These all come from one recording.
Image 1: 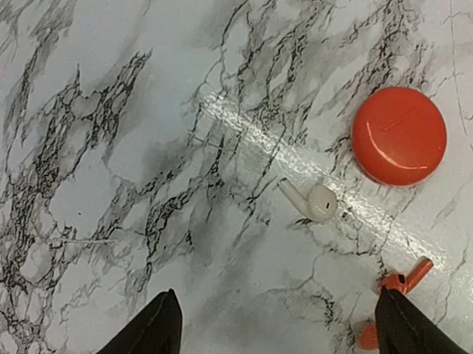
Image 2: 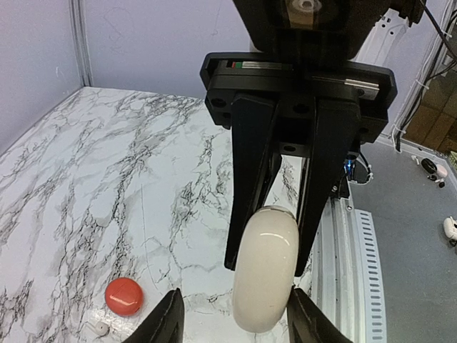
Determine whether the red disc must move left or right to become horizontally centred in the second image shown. Right
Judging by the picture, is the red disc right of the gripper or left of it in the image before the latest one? Right
